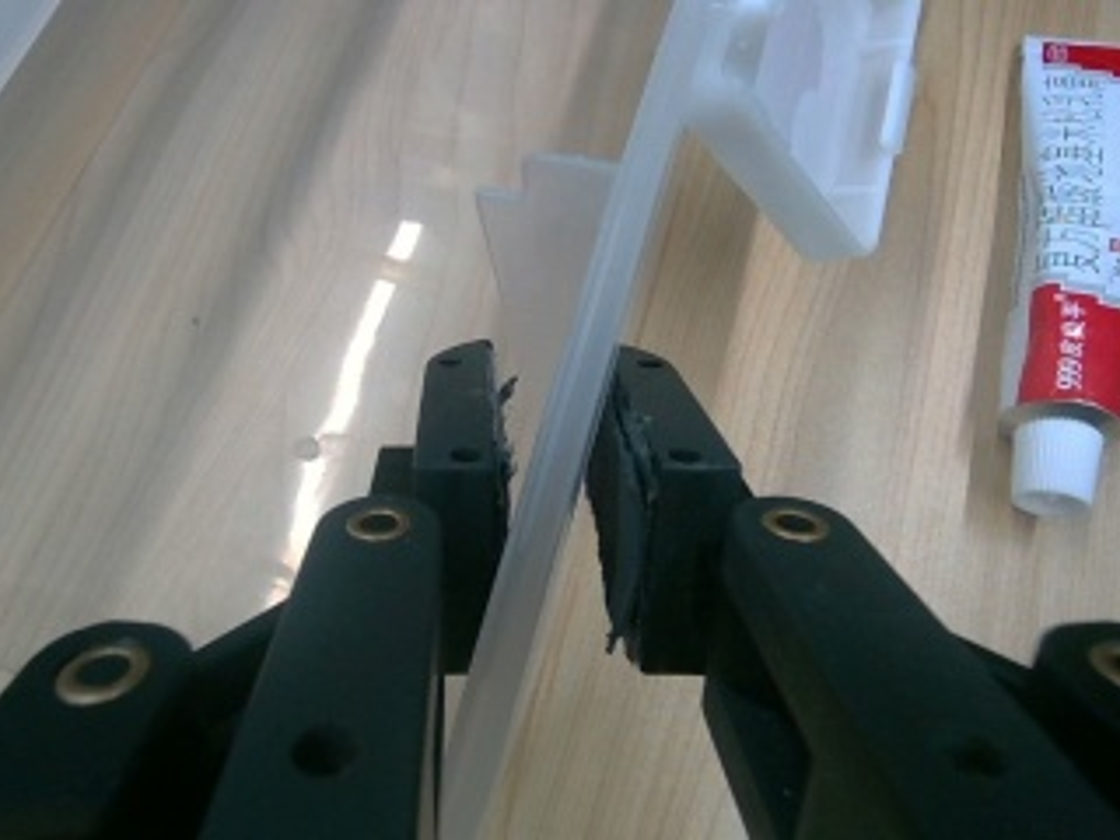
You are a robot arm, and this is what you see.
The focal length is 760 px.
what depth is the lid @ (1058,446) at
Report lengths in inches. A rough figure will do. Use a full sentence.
Relative to the camera, the lid @ (1058,446) sits at a depth of 6 in.
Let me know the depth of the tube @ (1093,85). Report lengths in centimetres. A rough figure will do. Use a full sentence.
The tube @ (1093,85) is at a depth of 19 cm.
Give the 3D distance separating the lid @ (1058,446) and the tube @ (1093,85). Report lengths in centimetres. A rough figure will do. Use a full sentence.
Measured in 3D, the distance from the lid @ (1058,446) to the tube @ (1093,85) is 10 cm.
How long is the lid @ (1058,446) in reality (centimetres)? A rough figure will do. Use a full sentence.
The longest side of the lid @ (1058,446) is approximately 2 cm.
